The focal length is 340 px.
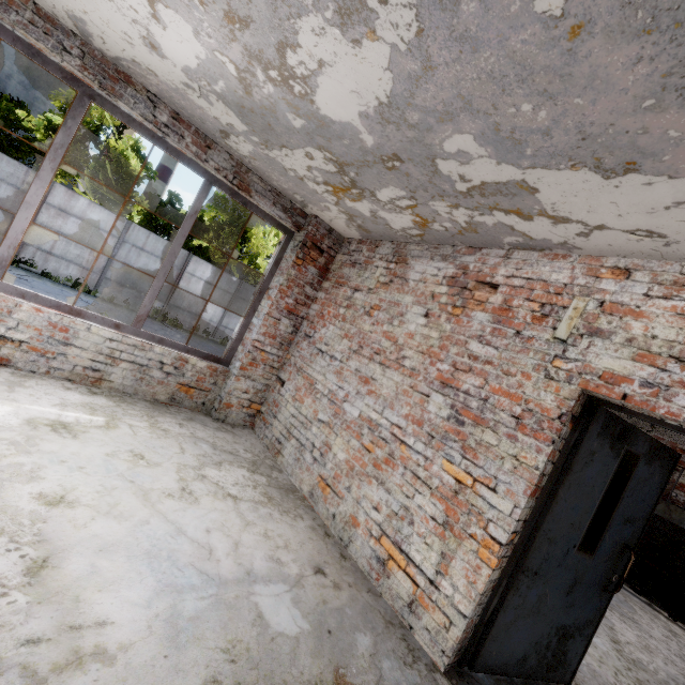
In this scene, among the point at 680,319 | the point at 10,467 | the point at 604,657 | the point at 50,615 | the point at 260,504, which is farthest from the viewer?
the point at 604,657

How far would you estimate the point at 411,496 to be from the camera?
117 inches

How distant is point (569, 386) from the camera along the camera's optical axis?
8.01ft

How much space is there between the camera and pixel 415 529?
9.37ft

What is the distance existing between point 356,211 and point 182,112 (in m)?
2.13

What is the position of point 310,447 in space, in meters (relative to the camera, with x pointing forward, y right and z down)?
(4.07, -0.38, 1.25)

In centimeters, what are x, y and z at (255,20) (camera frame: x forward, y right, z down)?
(201, -51, -189)

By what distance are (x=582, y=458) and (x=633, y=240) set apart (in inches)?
61.9

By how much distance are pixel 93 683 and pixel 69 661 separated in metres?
0.14

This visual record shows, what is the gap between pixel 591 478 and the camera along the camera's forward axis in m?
2.61

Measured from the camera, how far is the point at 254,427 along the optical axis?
16.6 feet

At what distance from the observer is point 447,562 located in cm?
260

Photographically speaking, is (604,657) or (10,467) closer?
(10,467)

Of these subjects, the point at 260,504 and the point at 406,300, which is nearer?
the point at 260,504

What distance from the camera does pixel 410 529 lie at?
2887 millimetres

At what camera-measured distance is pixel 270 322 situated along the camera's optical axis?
15.9ft

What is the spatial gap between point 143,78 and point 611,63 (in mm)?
3897

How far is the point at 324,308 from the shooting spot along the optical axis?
16.0 feet

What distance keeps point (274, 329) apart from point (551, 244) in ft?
11.4

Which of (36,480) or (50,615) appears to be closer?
(50,615)

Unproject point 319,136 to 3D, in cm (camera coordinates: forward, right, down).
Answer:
(286, -19, -172)

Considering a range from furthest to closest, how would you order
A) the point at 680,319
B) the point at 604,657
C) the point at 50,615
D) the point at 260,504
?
the point at 604,657
the point at 260,504
the point at 680,319
the point at 50,615

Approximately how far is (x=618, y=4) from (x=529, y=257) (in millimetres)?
1983
